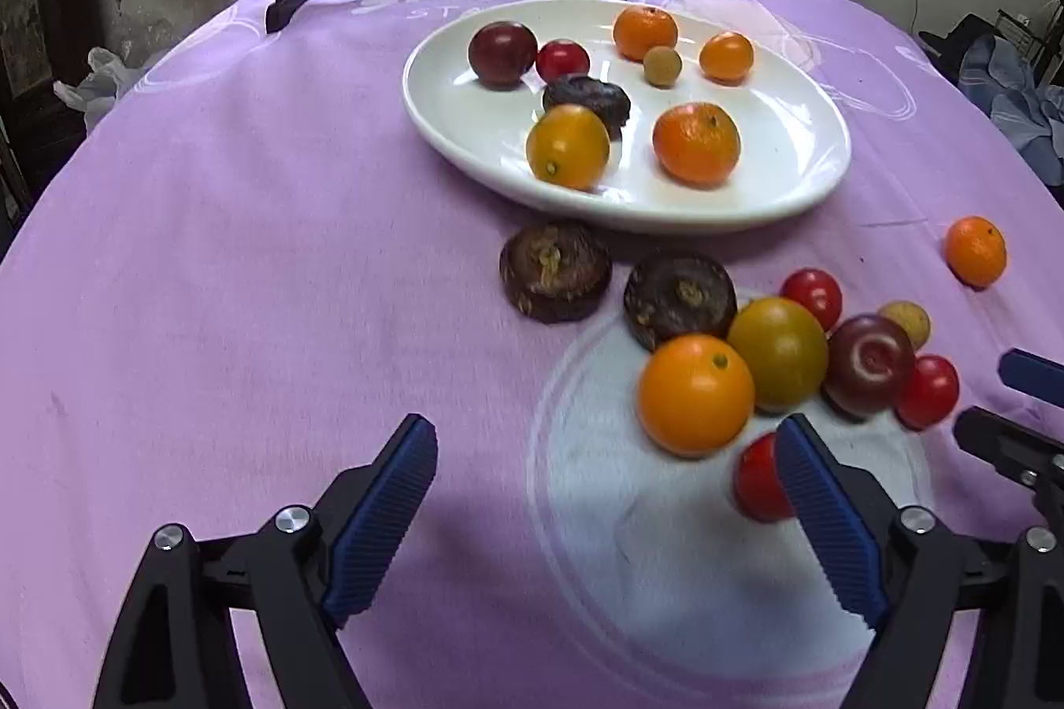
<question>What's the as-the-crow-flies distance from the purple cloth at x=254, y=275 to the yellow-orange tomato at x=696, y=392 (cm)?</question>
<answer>19 cm.</answer>
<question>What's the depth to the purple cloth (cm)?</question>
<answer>17 cm.</answer>
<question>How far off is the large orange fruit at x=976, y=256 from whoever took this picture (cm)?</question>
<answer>22 cm.</answer>
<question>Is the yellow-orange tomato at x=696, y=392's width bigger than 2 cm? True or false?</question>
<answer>True.</answer>
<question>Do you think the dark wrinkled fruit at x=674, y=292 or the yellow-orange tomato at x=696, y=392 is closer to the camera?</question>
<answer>The yellow-orange tomato.</answer>
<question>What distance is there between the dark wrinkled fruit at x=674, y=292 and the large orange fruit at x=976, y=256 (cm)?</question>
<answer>20 cm.</answer>
